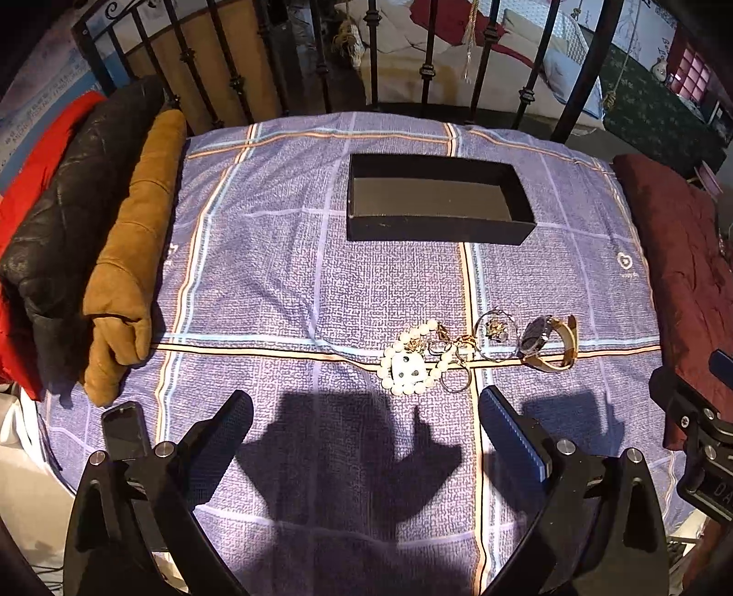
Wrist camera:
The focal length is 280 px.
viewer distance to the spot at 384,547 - 16.9 cm
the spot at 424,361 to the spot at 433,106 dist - 106.1 cm
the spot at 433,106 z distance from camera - 86.4 cm
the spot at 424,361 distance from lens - 24.2 cm
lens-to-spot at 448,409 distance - 22.3 cm
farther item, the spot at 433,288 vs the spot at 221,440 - the spot at 433,288
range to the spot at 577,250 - 27.9 cm
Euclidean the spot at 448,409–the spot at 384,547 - 13.4 cm
